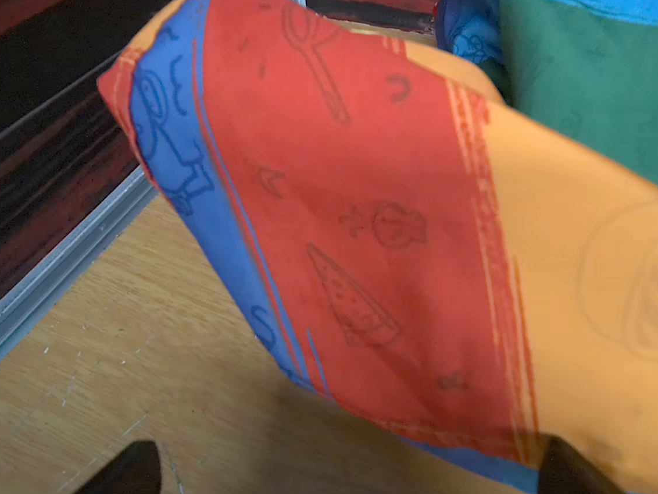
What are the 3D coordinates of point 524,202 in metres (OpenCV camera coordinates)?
(0.039, -0.008, 0.076)

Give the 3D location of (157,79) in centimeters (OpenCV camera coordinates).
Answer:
(-4.1, -3.8, 9.5)

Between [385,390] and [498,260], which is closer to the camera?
[498,260]

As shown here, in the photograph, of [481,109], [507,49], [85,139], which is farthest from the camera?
[85,139]

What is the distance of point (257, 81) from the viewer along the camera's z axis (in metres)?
0.087

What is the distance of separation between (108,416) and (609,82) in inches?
8.99

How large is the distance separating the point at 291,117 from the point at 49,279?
0.274m

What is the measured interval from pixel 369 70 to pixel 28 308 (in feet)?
0.945

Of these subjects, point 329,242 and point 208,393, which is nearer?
point 329,242

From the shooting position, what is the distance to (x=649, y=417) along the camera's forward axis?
0.082 metres

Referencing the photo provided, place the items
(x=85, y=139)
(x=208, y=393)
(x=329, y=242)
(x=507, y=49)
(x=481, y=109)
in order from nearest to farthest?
1. (x=481, y=109)
2. (x=329, y=242)
3. (x=507, y=49)
4. (x=208, y=393)
5. (x=85, y=139)

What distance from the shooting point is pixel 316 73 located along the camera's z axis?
0.083 m

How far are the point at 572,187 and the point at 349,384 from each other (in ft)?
0.234

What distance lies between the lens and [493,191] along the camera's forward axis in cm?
7.7

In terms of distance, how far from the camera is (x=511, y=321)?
0.275ft

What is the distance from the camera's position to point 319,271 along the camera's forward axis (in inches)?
3.84

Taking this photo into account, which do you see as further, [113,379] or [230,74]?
[113,379]

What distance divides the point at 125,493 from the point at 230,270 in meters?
0.051

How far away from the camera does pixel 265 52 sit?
8.7 cm

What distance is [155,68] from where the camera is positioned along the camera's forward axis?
0.096 m

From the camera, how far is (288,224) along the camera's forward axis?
96 mm

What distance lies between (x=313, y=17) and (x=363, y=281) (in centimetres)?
5.8

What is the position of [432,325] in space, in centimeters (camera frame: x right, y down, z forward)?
(2.4, 1.7, 9.0)
